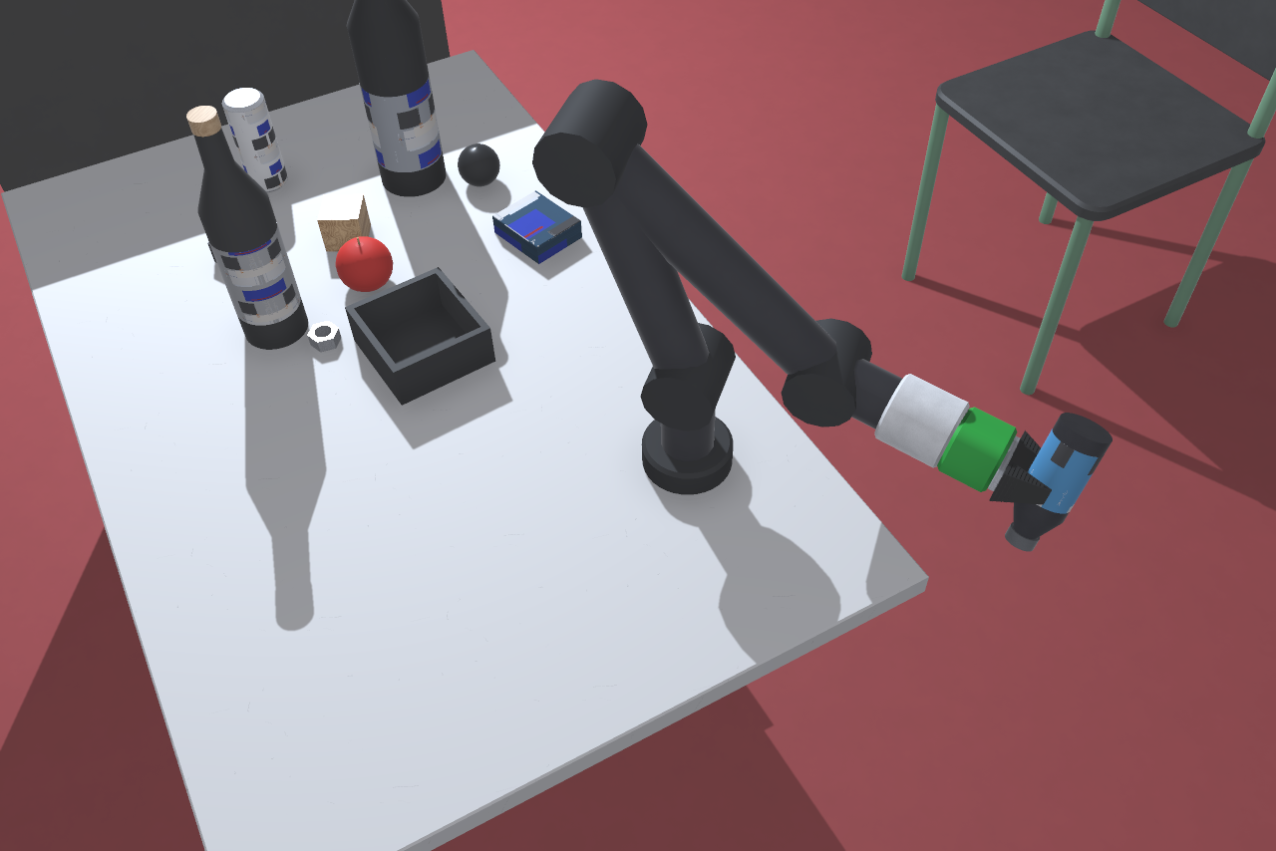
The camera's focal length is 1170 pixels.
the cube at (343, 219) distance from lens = 1.46m.
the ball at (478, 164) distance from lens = 1.54m.
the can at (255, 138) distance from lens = 1.52m.
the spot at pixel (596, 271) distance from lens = 1.47m.
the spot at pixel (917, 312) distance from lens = 2.44m.
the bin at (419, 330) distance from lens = 1.40m.
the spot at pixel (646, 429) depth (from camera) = 1.25m.
